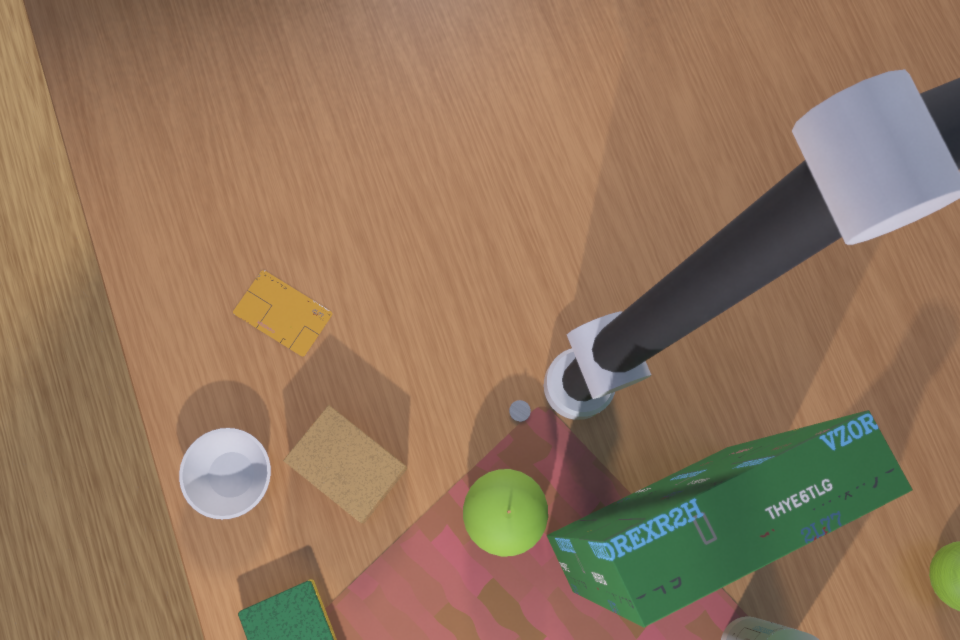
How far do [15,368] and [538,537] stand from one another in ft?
4.207

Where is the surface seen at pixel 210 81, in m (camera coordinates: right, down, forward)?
(-0.286, -0.253, 0.977)

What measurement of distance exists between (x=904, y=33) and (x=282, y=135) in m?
0.697

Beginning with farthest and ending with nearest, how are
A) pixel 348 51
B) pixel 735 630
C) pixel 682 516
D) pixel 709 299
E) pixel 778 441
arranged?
1. pixel 348 51
2. pixel 735 630
3. pixel 778 441
4. pixel 682 516
5. pixel 709 299

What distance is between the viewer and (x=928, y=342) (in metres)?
0.951

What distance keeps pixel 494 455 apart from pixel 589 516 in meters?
0.110

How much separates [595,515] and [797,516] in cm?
26.9

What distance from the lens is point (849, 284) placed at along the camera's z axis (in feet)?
3.153

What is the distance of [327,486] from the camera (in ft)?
2.777

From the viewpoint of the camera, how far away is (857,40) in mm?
1024

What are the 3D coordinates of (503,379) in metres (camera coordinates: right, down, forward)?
(0.024, 0.060, 0.922)

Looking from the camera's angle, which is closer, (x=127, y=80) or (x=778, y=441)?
(x=778, y=441)

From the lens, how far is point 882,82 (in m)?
0.377

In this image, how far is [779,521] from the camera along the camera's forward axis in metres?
0.597

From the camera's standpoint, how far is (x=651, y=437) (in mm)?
916

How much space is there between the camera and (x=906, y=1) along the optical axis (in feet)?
3.403

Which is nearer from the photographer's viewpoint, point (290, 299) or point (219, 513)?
point (219, 513)
